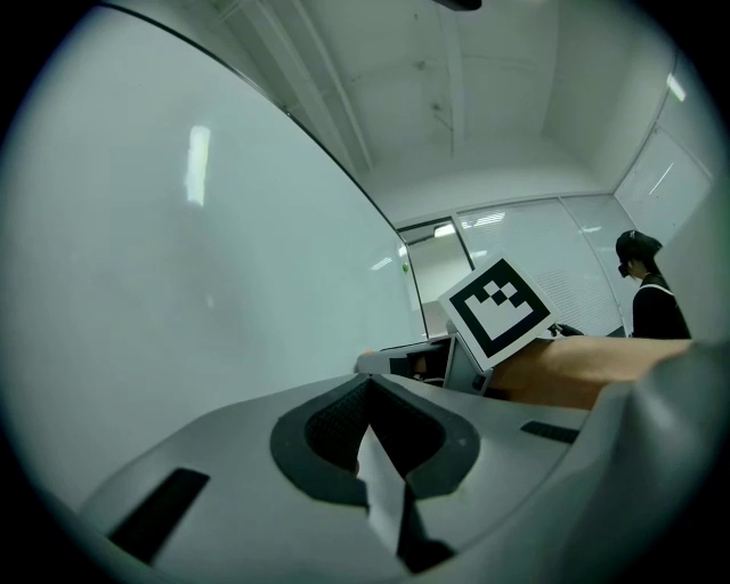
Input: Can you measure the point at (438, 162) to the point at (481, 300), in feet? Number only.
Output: 7.2
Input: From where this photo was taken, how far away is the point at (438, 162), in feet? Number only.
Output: 5.2
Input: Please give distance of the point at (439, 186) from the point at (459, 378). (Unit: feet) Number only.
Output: 6.2
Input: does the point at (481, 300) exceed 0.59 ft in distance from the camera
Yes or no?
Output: No
